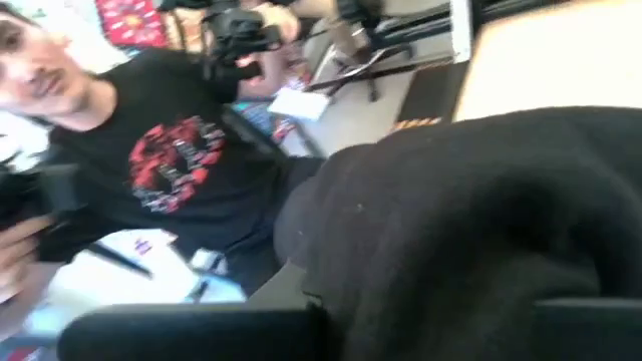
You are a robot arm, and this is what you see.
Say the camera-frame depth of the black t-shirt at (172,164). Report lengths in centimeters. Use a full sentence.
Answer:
The camera sees the black t-shirt at (172,164) at a depth of 65.4 cm.
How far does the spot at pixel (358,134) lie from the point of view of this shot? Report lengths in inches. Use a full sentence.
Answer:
From where the picture was taken, the spot at pixel (358,134) is about 80.1 in away.
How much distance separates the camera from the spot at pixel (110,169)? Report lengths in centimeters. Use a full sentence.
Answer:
The spot at pixel (110,169) has a depth from the camera of 60.4 cm.
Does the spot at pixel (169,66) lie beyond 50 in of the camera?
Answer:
no
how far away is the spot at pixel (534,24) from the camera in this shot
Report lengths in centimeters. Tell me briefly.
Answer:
The depth of the spot at pixel (534,24) is 59.2 cm.
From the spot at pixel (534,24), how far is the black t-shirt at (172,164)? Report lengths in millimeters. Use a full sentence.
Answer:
distance from the spot at pixel (534,24) to the black t-shirt at (172,164) is roughly 741 mm
